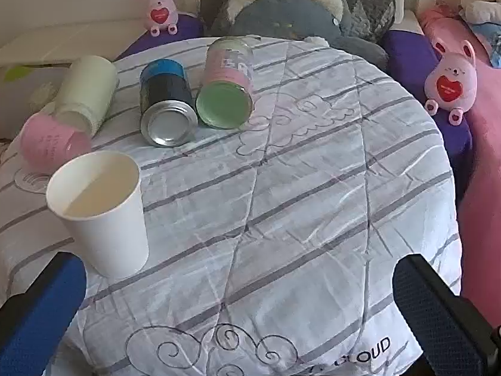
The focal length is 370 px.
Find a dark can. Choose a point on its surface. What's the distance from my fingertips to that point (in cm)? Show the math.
Where the fingertips would meet: at (240, 255), depth ≈ 12.9 cm
Dark can: at (169, 119), depth ≈ 39.6 cm
Ahead = object depth - fingertip depth = 39.6 - 12.9 = 26.7 cm
Right of the fingertips ≈ -7.4 cm
Down from the fingertips ≈ -7.3 cm
Straight-line distance = √(ahead² + right² + down²) = √(26.7² + (-7.4)² + (-7.3)²) = 28.7 cm
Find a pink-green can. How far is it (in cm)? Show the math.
Position in the image: (225, 98)
Edge pixels: (201, 82), (251, 82)
Span in pixels = 251 - 201 = 50 px
Actual span ≈ 5.8 cm
Depth = focal length · actual span / span in pixels = 370 · 5.8 / 50 = 42.9 cm
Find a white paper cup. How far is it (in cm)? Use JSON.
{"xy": [93, 192], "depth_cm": 27.7}
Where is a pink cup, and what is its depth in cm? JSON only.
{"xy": [50, 144], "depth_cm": 35.6}
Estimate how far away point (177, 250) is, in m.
0.30
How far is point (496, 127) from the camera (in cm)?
64.0
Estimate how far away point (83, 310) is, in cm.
26.4
